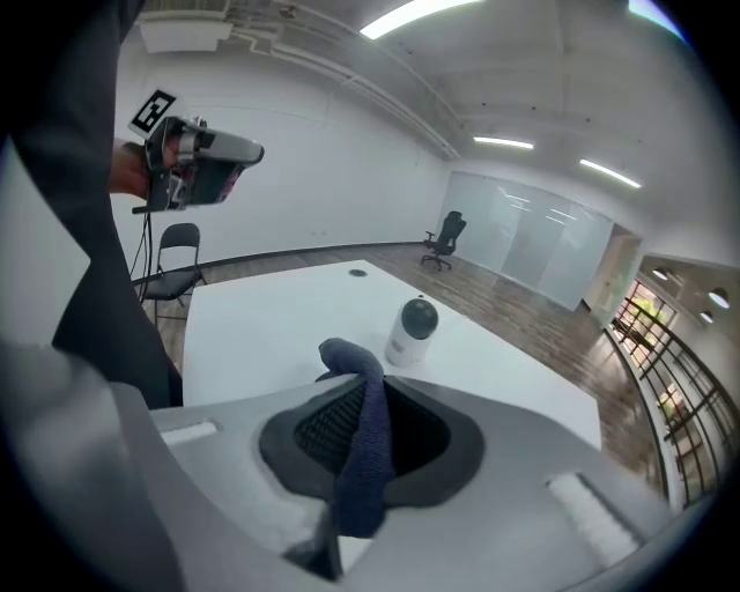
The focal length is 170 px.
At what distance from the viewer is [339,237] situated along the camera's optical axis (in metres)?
3.034

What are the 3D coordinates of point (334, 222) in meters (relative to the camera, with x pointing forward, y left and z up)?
(2.834, 0.698, 1.193)

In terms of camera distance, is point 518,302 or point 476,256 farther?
point 476,256

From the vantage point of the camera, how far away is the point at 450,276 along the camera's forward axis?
2875mm

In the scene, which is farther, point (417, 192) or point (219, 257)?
point (417, 192)

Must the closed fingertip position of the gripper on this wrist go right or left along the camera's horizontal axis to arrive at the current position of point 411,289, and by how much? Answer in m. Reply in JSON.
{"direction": "right", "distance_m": 0.117}

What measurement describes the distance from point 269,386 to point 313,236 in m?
2.852

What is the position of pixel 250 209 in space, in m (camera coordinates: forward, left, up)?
(1.864, 1.627, 1.071)

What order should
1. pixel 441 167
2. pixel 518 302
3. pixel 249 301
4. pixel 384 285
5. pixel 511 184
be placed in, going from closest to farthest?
pixel 249 301, pixel 384 285, pixel 518 302, pixel 511 184, pixel 441 167

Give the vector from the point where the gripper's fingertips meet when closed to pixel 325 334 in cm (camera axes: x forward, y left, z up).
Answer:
(20.5, 8.6, -2.6)

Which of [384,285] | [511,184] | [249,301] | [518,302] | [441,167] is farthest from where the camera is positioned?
[441,167]

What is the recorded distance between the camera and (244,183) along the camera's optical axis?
5.373 feet

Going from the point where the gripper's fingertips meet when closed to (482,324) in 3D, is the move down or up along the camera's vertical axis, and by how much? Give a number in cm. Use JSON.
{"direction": "down", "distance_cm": 30.0}

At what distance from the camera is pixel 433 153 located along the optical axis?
132.87 inches

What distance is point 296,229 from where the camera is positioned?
2.460 meters

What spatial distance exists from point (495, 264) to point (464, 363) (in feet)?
14.602

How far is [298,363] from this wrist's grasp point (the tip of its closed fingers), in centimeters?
18.8

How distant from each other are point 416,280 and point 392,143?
260.9cm

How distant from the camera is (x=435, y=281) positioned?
2.563 metres

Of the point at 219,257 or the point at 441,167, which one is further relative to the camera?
the point at 441,167

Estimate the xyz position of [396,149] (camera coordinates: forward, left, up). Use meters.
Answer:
(2.779, -0.390, 2.718)

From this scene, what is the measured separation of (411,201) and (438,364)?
4.159 m

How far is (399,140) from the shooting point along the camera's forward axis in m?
2.709

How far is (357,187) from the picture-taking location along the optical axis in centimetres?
275.2

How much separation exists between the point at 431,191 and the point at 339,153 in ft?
8.858

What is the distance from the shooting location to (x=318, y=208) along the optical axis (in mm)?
2518

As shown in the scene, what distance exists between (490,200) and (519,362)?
15.003ft
